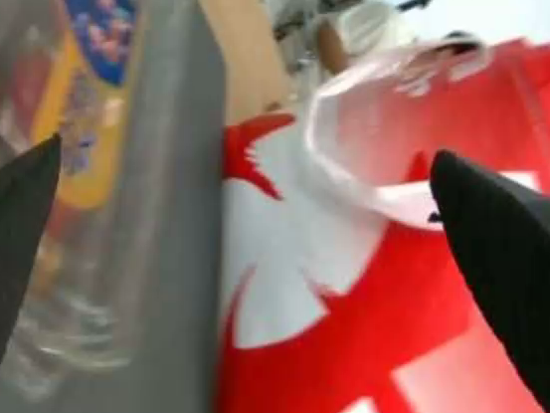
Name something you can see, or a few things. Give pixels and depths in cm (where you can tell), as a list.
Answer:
- red-and-white bag [367, 325]: 33.4 cm
- hinged tray [30, 135]

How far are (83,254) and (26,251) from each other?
6.71 inches

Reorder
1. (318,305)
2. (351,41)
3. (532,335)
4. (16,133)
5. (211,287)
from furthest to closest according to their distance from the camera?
(351,41)
(211,287)
(318,305)
(16,133)
(532,335)

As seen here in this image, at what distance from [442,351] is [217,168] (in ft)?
0.81

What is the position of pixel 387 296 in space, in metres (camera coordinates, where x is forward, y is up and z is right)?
(0.332, -0.043, 0.071)

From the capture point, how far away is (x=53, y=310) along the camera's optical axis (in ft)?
0.76

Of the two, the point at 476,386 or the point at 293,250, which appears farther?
the point at 293,250

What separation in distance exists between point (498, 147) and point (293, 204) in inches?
5.84

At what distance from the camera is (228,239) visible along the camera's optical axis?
1.457 feet

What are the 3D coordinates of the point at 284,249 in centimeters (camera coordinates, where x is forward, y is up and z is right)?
(38.7, -2.5, 0.6)

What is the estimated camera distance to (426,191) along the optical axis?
0.30m

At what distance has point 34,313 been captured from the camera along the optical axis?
220 millimetres

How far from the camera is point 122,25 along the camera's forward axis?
343 mm

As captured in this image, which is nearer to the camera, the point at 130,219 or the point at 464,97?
the point at 130,219

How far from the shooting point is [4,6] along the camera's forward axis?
0.753 ft

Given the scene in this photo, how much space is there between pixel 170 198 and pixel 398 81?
0.19 meters

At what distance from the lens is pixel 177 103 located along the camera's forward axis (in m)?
0.42

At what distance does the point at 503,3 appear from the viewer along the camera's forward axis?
340.5 cm
